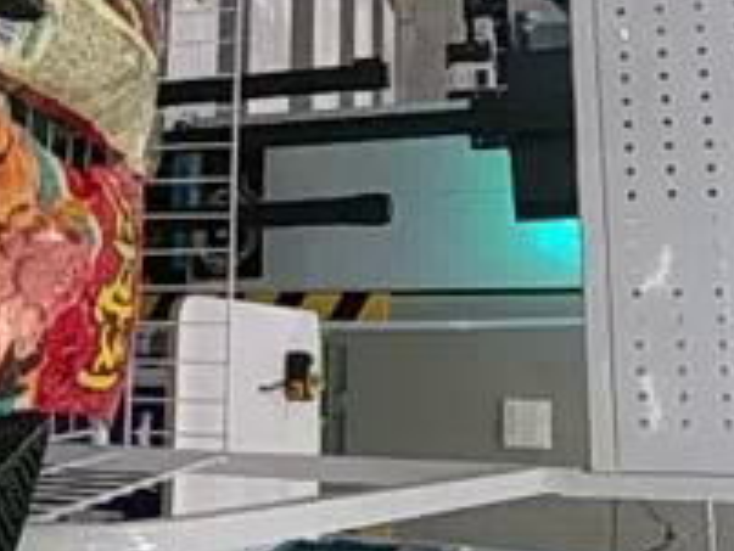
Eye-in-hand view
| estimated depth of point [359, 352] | 7.3 feet |
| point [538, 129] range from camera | 4.7 feet |
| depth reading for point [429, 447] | 7.1 feet |
